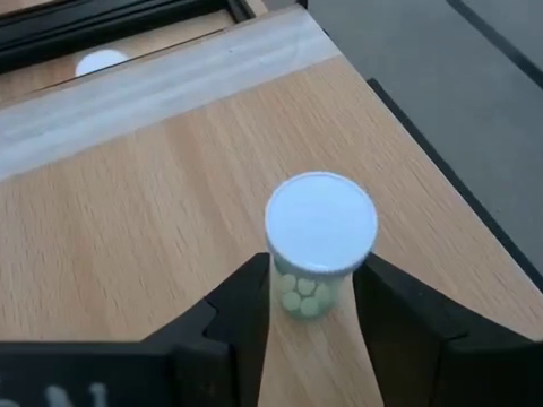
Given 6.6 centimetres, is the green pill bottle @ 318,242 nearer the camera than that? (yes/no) no
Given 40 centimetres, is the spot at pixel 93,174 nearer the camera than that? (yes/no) yes
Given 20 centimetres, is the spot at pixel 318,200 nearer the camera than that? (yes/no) yes
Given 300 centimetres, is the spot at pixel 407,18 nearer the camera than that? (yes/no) yes
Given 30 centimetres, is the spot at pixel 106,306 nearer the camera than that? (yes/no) yes
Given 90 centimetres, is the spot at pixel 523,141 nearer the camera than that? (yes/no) no
